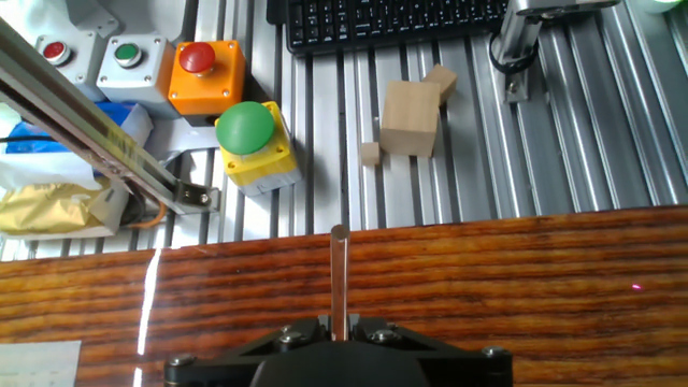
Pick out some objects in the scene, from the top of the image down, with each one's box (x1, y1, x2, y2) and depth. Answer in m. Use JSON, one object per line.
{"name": "wooden block", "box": [422, 64, 458, 105], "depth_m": 0.549}
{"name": "wooden block", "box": [379, 81, 441, 157], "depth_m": 0.501}
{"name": "blue package", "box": [5, 102, 134, 154], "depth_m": 0.542}
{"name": "wooden block", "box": [360, 142, 381, 167], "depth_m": 0.529}
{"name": "metal bracket", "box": [174, 181, 220, 214], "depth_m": 0.531}
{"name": "white paper sheet", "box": [0, 341, 81, 387], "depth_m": 0.496}

